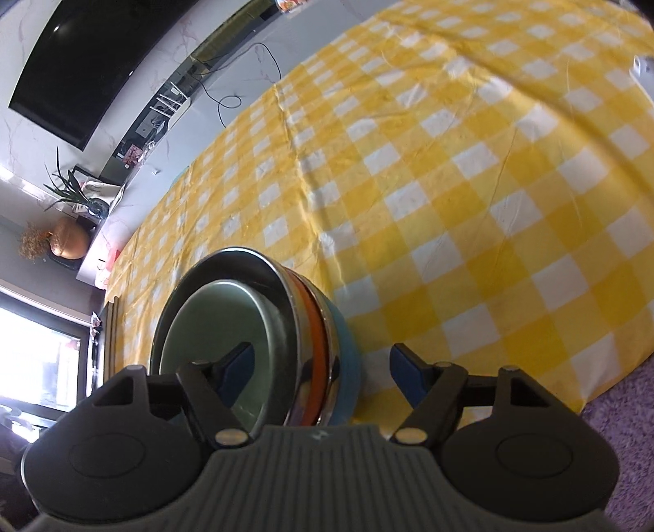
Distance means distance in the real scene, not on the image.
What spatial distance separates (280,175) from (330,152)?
0.07m

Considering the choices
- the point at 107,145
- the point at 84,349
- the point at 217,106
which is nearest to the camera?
the point at 217,106

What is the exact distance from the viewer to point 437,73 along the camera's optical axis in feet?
0.80

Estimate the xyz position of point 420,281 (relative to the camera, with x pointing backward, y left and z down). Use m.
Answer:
(-0.190, -0.063, 0.003)

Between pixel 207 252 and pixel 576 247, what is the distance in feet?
1.22

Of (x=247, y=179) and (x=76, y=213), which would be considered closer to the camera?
(x=247, y=179)

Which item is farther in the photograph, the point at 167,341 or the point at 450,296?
the point at 450,296

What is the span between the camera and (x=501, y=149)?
18.2 centimetres

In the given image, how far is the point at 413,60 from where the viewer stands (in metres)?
0.27

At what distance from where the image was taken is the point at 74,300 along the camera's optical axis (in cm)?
193.3

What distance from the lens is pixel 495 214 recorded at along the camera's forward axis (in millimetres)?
172

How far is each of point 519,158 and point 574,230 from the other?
0.216 ft

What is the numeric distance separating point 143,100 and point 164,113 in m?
0.17

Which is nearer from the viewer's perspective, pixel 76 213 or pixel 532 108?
pixel 532 108

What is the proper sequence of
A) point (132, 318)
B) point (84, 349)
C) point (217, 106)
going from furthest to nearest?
point (84, 349), point (217, 106), point (132, 318)

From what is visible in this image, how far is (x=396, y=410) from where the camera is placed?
16.7 cm

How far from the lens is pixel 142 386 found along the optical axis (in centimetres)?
7.1

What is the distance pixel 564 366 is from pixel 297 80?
0.48 m

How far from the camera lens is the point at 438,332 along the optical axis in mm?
171

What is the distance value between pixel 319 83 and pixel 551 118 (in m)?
0.31

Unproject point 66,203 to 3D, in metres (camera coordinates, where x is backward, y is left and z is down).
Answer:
(-1.583, 1.838, -0.519)

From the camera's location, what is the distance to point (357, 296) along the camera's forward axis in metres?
0.21

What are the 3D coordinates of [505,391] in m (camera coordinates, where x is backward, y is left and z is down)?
(-0.069, -0.050, 0.032)
